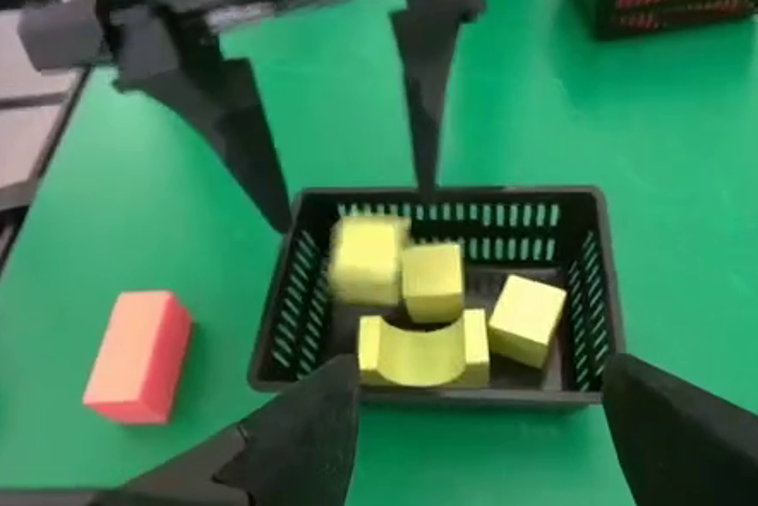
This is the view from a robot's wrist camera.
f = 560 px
jaws right of the pink-red bar block at <141, 354>? Write 1 for yes and 0 for no.
1

Which way along the left-right axis of the frame is the pale yellow cube at <525, 314> from the hand?
right

